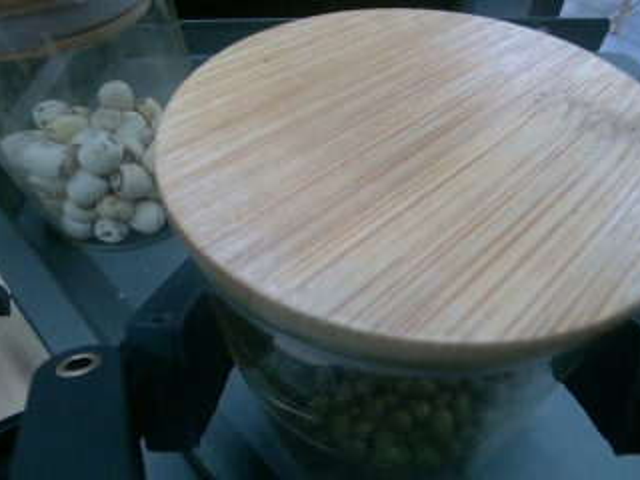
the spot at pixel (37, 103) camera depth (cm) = 11.8
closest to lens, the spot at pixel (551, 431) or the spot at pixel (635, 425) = spot at pixel (635, 425)
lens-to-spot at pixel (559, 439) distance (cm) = 10.9
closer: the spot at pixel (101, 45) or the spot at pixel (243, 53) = spot at pixel (243, 53)
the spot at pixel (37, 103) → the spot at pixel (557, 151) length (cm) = 12.5
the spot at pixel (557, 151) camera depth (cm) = 4.9
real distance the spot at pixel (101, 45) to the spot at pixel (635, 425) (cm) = 13.8
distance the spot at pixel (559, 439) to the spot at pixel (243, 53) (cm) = 11.7
